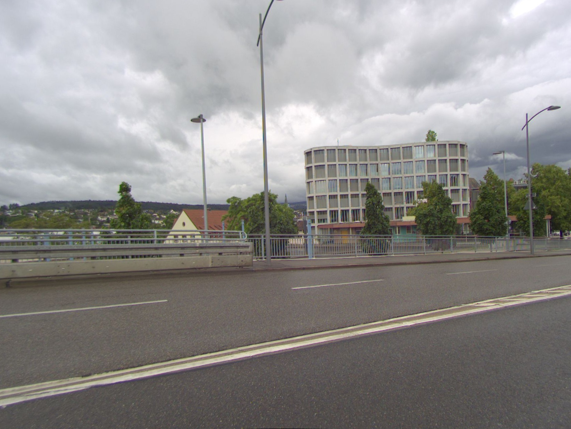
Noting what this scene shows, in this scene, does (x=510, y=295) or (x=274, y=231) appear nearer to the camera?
(x=510, y=295)

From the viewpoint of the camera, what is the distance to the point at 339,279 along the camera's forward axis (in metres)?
9.45

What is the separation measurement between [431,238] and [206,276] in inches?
638

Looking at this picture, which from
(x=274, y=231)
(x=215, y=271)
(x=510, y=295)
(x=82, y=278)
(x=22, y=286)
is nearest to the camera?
(x=510, y=295)

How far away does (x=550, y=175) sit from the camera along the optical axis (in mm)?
52914

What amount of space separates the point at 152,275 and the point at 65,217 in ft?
175

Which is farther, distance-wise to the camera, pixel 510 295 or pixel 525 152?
pixel 525 152

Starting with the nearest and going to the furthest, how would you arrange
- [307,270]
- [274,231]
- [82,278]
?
[82,278] → [307,270] → [274,231]

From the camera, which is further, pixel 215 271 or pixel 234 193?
pixel 234 193

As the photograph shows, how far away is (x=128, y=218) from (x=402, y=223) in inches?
1784

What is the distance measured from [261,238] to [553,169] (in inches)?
2180

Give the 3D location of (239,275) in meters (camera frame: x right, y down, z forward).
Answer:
(-1.44, 1.84, 11.10)

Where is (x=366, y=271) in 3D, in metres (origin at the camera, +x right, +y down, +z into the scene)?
(2.60, 1.76, 11.26)

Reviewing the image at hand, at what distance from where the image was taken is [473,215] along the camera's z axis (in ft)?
80.0

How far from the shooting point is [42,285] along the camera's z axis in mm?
8478

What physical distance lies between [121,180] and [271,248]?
252 inches

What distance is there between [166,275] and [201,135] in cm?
661

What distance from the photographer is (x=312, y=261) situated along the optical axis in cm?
1309

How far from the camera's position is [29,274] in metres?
8.60

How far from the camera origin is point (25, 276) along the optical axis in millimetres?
8460

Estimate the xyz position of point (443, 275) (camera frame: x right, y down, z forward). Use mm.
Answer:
(4722, 1736, 10470)

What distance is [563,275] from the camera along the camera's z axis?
10313mm

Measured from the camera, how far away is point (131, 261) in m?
9.76
